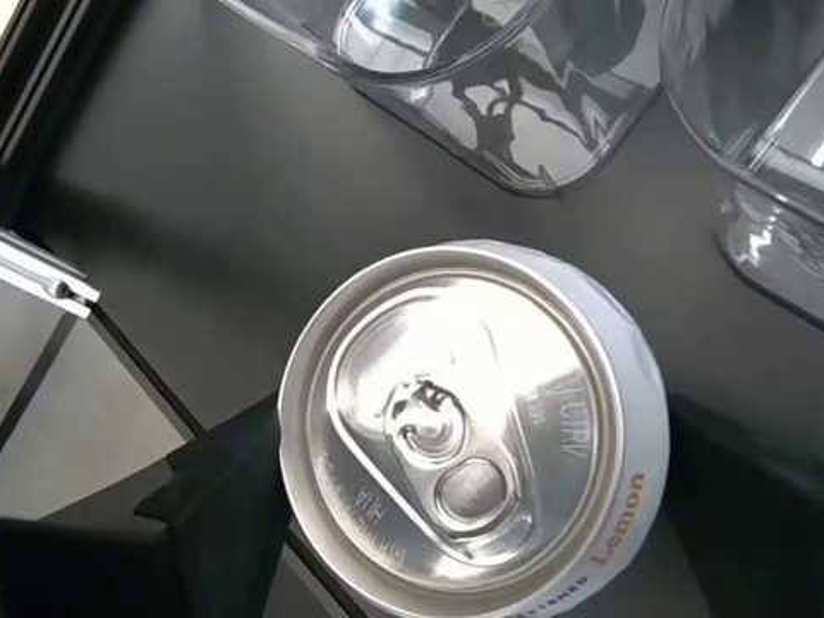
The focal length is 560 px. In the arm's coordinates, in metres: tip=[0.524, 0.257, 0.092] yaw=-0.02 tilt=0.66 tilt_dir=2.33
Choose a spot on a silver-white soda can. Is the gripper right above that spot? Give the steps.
Silver-white soda can: pixel (478, 443)
Spot straight below the gripper: (477, 406)
Error right in the image ≈ 0.011 m
Error up in the image ≈ -0.004 m
Image right, in the arm's axes = (cos(yaw), sin(yaw)) = (cos(-0.02), sin(-0.02)) = (1.000, -0.020)
Image up, in the arm's axes = (-sin(yaw), cos(yaw)) = (0.020, 1.000)
Move = error right · image right + error up · image up = 0.011 · (1.000, -0.020) + (-0.004) · (0.020, 1.000) = (0.011, -0.004) m
Goal = tip + move = (0.524, 0.257) + (0.011, -0.004) = (0.535, 0.253) m
Length of the move = √(0.011² + (-0.004)²) = 0.012 m
Lined up (within 0.02 m)? 0.012 < 0.02, so yes
